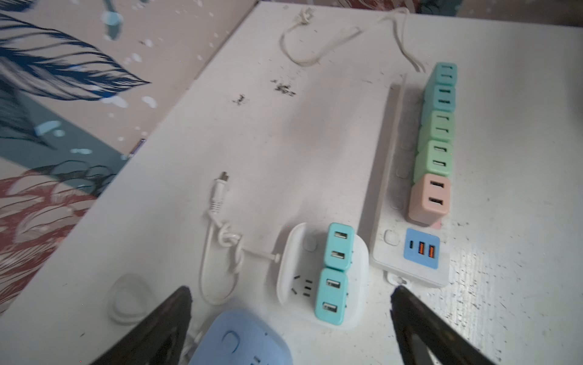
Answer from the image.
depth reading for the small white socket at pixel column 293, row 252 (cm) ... 24.8
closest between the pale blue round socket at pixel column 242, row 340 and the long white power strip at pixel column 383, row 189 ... pale blue round socket
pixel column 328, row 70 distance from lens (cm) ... 42.3
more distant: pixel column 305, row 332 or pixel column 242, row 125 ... pixel column 242, row 125
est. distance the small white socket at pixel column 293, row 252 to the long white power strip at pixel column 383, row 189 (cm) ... 14.1
